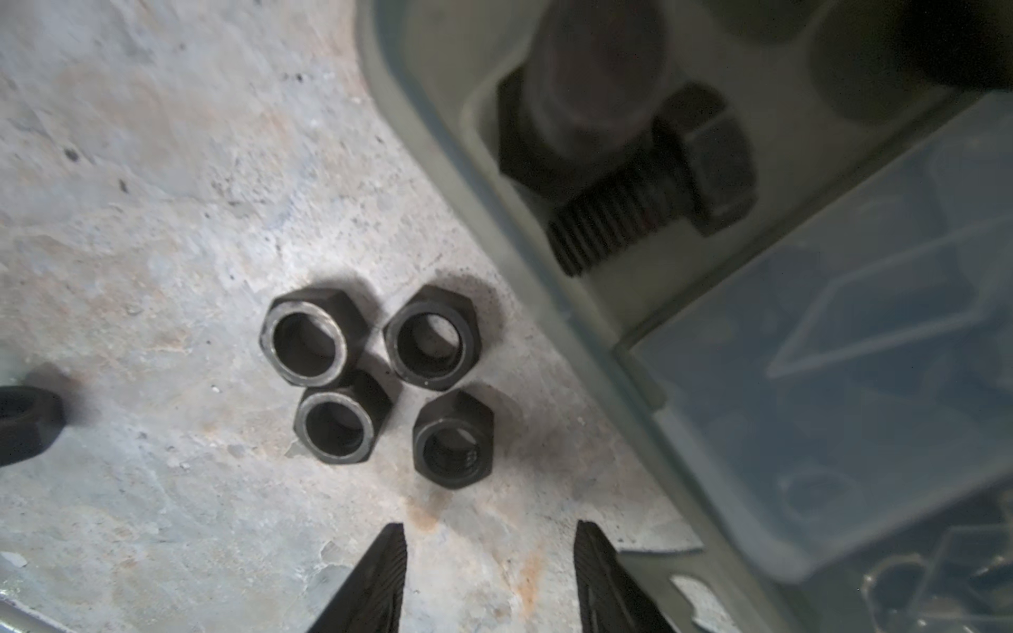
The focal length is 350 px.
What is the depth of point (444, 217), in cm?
8.5
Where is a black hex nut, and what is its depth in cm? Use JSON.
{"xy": [451, 433], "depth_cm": 9.8}
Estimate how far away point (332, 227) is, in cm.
8.6
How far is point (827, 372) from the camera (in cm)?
9.2
